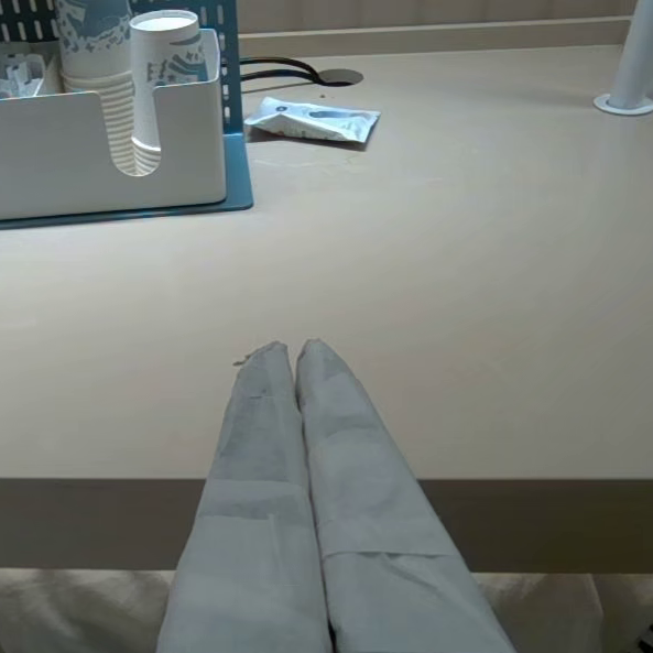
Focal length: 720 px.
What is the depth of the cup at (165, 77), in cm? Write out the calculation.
Real size: about 5.9 cm
Edges: (133, 79), (208, 76)
Size in the image = sqrt((208 - 133)^2 + (79 - 76)^2) = 75 px
Depth = focal length * real size / size in the image = 720 * 5.9 / 75 = 56.6 cm
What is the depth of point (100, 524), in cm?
43.1
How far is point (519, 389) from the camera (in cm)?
43.5
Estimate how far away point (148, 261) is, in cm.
56.9
